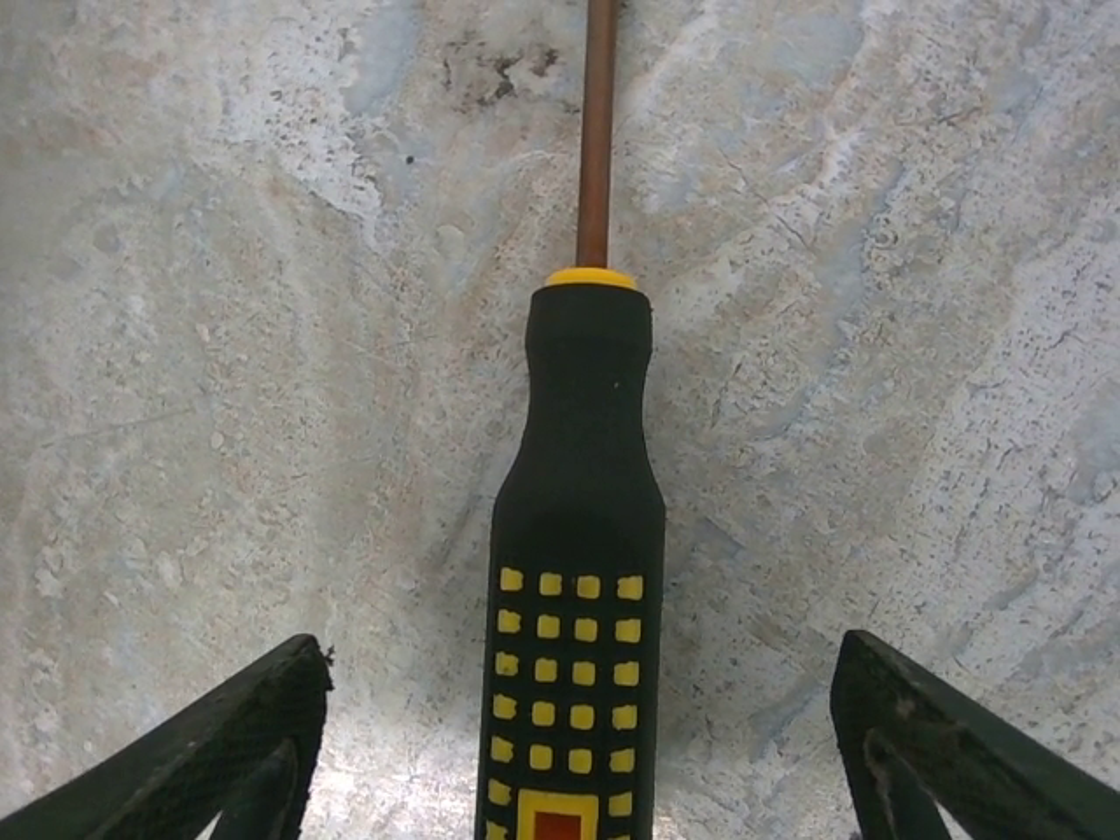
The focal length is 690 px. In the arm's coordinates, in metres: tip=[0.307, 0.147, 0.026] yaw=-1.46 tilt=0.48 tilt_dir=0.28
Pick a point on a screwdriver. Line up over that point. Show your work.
Screwdriver: pixel (578, 578)
Where the gripper would land: (581, 671)
Error right in the image ≈ 0.000 m
Error up in the image ≈ 0.014 m
Image right, in the arm's axes = (cos(yaw), sin(yaw)) = (cos(-1.46), sin(-1.46)) = (0.111, -0.994)
Image up, in the arm's axes = (-sin(yaw), cos(yaw)) = (0.994, 0.111)
Move = error right × image right + error up × image up = 0.000 × (0.111, -0.994) + 0.014 × (0.994, 0.111) = (0.014, 0.002) m
New position = tip + move = (0.307, 0.147) + (0.014, 0.002) = (0.321, 0.149) m
Length of the move = √(0.014² + 0.002²) = 0.014 m
Lined up already (within 0.02 m)? 0.014 < 0.02, so yes
